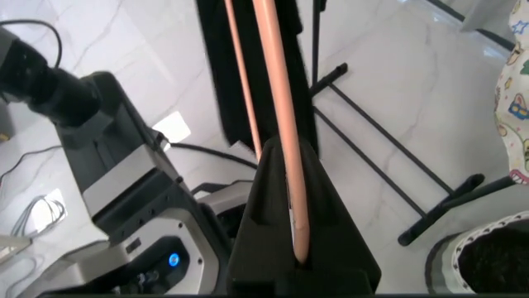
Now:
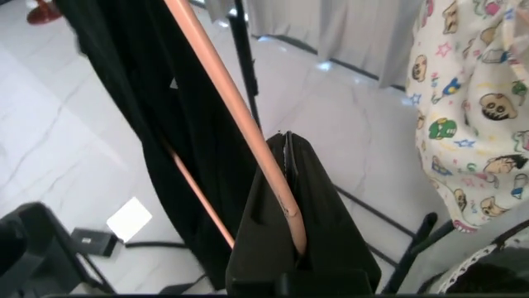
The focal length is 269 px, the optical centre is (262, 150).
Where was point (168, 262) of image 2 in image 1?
[207, 166]
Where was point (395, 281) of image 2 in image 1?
[418, 227]
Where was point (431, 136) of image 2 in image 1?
[522, 72]
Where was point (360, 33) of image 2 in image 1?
out of view
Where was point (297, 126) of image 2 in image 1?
[356, 59]
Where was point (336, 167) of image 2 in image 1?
[387, 109]
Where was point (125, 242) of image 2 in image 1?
[170, 142]
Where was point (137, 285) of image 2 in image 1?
hidden
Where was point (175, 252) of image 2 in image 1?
[215, 158]
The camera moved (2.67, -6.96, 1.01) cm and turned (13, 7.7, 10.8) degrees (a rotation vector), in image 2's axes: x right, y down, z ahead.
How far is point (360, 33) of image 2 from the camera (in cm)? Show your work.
Match in image 1: out of view, so can't triangulate
Depth by eye: about 145.1 cm
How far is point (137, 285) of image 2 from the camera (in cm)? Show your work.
Match in image 1: hidden, so can't triangulate
Depth by eye: about 109.4 cm
